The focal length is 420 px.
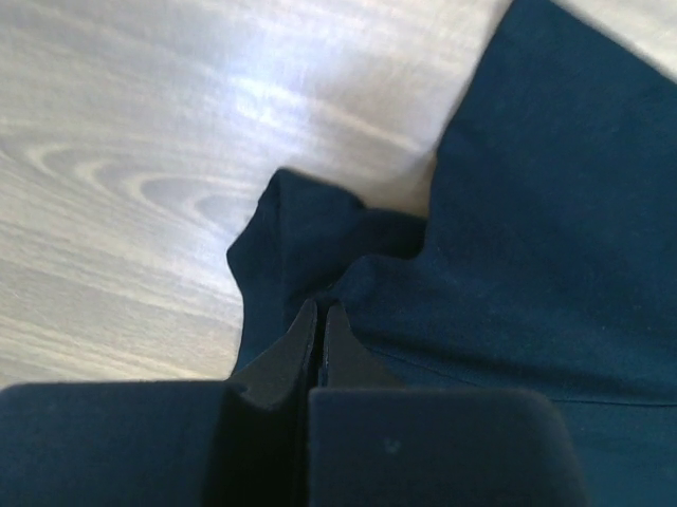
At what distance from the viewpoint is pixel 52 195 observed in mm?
190

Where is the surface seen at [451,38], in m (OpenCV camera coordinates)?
(0.045, -0.090, 0.168)

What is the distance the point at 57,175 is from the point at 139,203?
0.038 meters

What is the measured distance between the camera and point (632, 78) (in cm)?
17.1

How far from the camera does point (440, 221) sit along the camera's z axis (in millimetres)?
190

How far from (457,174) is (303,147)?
70mm

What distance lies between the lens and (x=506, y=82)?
17.2 cm

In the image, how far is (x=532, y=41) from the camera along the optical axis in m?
0.167

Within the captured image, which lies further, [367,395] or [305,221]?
[305,221]

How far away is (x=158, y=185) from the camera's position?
0.616ft

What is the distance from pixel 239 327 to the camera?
0.211 m

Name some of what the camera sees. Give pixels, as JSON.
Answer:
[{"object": "black cloth", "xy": [508, 243]}]

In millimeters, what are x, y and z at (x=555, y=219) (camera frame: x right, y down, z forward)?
(100, -19, 192)

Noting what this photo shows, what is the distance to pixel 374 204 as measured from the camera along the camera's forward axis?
19.1 cm

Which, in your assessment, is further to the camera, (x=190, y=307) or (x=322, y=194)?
(x=190, y=307)

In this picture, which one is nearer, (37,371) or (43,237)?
(43,237)

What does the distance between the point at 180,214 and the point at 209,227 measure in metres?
0.015

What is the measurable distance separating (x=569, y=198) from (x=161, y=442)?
0.662 ft
